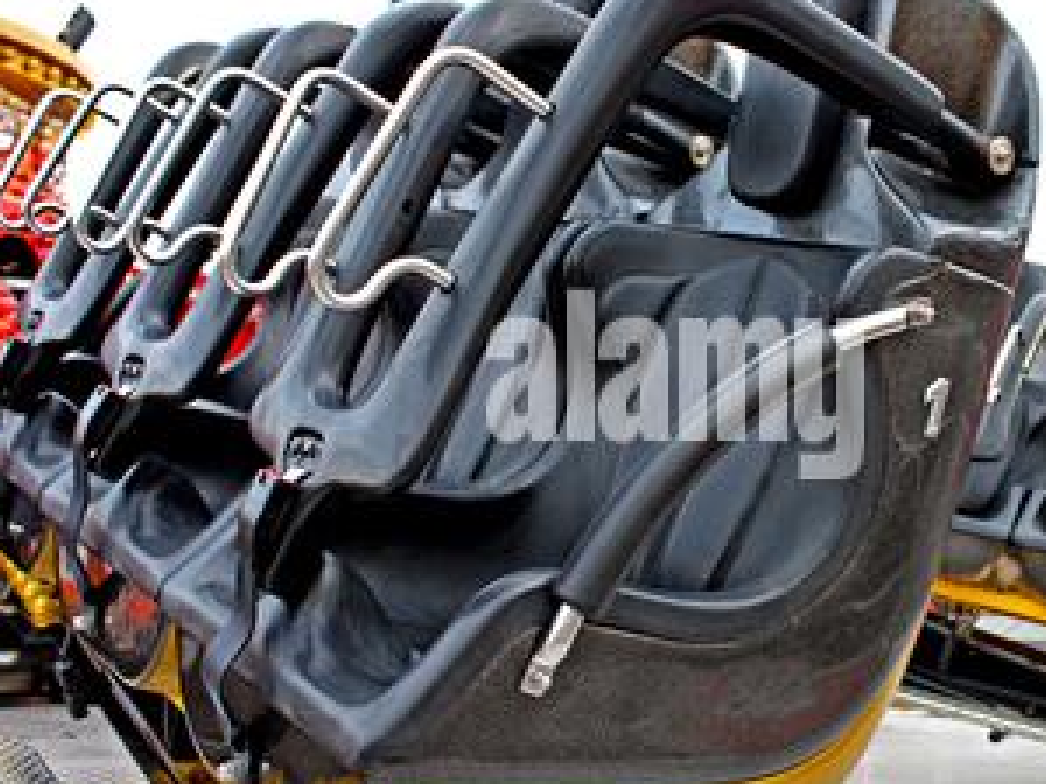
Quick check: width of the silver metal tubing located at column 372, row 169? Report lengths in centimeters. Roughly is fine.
For the silver metal tubing located at column 372, row 169, the width is 17 cm.

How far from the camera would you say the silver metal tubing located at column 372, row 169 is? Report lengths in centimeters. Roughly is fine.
From the lens, the silver metal tubing located at column 372, row 169 is about 284 cm away.

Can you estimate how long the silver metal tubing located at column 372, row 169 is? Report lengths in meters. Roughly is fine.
The length of the silver metal tubing located at column 372, row 169 is about 0.34 m.

